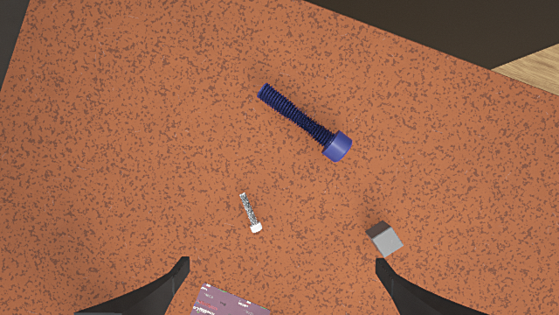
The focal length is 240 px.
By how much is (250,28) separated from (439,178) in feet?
0.90

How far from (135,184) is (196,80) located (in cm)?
14.0

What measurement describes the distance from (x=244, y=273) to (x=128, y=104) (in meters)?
0.24

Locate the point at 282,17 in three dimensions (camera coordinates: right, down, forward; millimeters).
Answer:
(3, -157, 276)

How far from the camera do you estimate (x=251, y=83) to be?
0.915 ft

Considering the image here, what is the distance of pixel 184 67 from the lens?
0.918 ft

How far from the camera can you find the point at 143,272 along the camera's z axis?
0.29m

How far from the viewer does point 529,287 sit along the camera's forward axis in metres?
0.28

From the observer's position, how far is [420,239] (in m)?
0.28

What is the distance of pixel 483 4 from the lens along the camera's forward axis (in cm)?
51.3

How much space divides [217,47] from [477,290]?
40.9 cm

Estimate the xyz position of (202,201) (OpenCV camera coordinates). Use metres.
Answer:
(-0.090, 0.051, 0.285)

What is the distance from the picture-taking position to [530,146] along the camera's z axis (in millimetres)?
276

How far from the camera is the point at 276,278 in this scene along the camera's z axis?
0.939 ft
